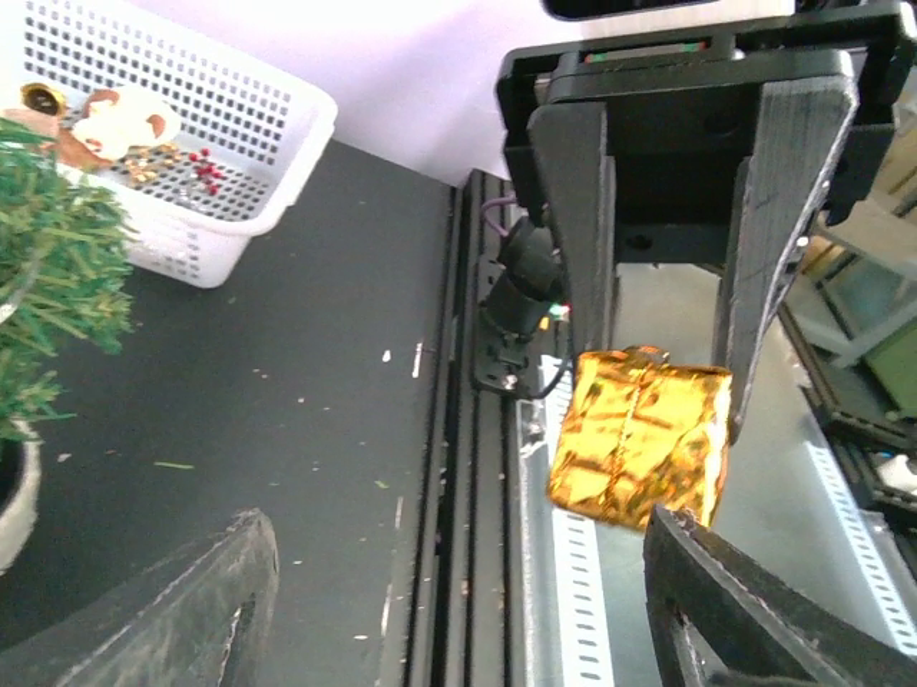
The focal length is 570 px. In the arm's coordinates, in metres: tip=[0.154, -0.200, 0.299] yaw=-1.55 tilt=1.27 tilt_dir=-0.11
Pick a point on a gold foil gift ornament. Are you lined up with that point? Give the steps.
Gold foil gift ornament: pixel (641, 437)
Going straight down, the gripper lands: below the picture
Error right in the picture ≈ 0.033 m
Error up in the picture ≈ 0.022 m
Picture right, in the arm's axes = (cos(yaw), sin(yaw)) = (cos(-1.55), sin(-1.55)) = (0.021, -1.000)
Picture up, in the arm's axes = (-sin(yaw), cos(yaw)) = (1.000, 0.021)
Move = error right × picture right + error up × picture up = 0.033 × (0.021, -1.000) + 0.022 × (1.000, 0.021) = (0.023, -0.033) m
New position = tip + move = (0.154, -0.200) + (0.023, -0.033) = (0.177, -0.233) m
Distance to move = √(0.023² + (-0.033)²) = 0.040 m
Lined up (within 0.02 m)? 0.040 ≥ 0.02, so no
